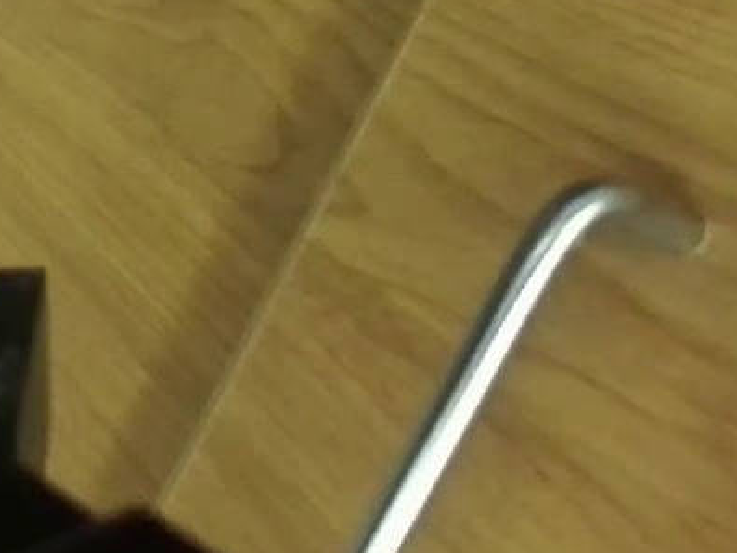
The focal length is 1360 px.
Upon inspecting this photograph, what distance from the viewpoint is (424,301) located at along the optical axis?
251 millimetres

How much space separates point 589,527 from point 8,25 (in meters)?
0.243

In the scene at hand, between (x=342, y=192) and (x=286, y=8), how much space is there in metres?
0.057

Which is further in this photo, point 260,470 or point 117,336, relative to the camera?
point 117,336

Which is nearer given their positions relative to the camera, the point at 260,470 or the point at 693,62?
the point at 693,62

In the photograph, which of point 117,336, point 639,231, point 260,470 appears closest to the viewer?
point 639,231

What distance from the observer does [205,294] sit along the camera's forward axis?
30.0cm

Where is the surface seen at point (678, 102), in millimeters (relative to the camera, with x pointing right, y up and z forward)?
(48, 28, 225)

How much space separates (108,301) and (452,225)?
108 mm

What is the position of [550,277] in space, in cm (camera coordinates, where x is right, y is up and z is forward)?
(2.8, 0.0, 22.7)

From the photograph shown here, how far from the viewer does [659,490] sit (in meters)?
0.214

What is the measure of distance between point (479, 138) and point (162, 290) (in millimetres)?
94

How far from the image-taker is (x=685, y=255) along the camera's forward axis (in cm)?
21.9

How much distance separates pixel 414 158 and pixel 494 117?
0.018 m

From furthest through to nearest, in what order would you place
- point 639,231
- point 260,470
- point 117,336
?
point 117,336 > point 260,470 > point 639,231

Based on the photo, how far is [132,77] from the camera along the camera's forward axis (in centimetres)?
33.8

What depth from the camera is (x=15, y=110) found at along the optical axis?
1.226 feet

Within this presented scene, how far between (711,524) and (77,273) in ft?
0.583

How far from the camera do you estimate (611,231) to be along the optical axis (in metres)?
0.228

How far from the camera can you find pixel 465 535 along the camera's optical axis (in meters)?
0.234

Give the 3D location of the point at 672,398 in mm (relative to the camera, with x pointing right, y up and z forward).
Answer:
(44, -17, 215)

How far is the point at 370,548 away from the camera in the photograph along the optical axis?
0.233m
